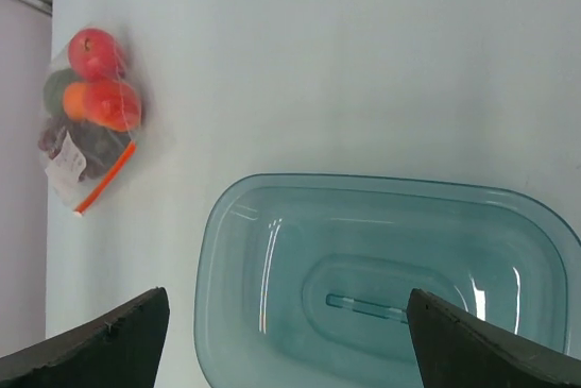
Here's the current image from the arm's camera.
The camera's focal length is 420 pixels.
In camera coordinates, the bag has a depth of 615 millimetres.
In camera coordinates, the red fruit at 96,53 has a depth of 638 millimetres.
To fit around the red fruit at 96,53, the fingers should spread 88 millimetres.
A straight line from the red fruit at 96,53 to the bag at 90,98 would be 80 millimetres long.
